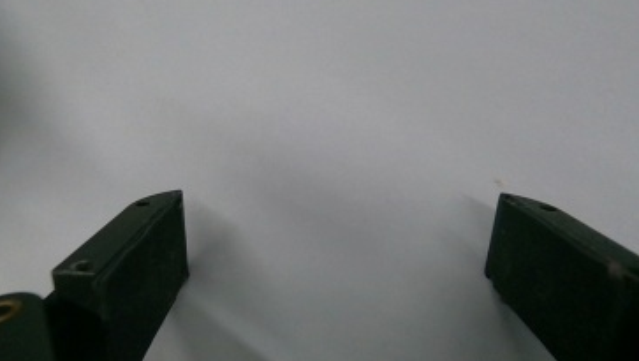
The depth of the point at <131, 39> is 0.140 m.
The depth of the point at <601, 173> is 0.118 m.
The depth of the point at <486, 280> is 0.100 m.
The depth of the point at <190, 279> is 0.097 m.
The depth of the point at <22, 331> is 0.047 m.
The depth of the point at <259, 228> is 0.105 m.
